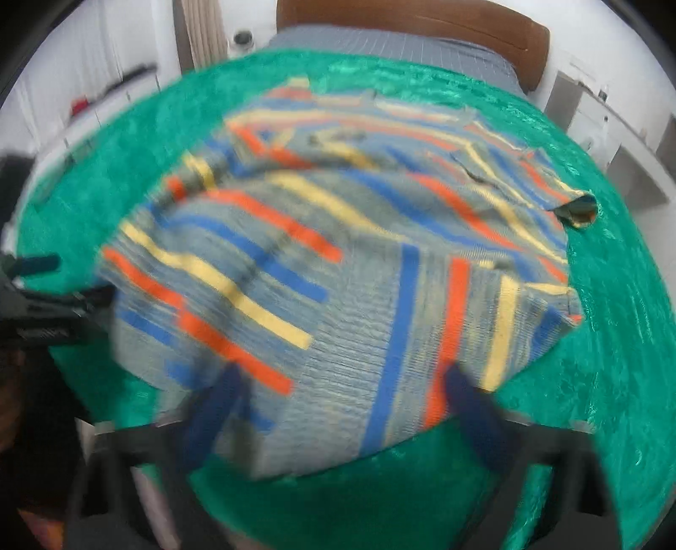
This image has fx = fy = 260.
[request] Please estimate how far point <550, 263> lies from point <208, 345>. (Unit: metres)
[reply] 0.216 metres
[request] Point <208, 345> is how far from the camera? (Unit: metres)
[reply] 0.104 metres
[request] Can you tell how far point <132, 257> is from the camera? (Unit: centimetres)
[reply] 12.2 centimetres
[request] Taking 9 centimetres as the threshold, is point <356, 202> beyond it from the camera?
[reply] yes
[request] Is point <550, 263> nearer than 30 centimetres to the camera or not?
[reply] yes
